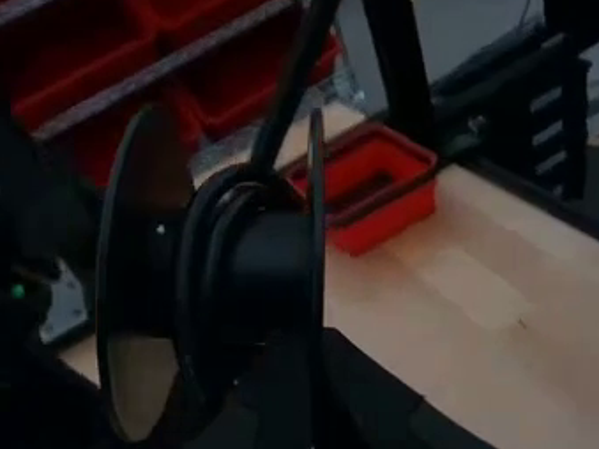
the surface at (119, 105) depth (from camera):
1.9 meters
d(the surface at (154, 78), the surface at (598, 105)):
1.4 meters
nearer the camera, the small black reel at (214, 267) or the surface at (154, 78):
The small black reel at (214, 267)
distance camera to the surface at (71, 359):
0.5 meters
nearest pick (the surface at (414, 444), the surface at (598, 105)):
The surface at (414, 444)
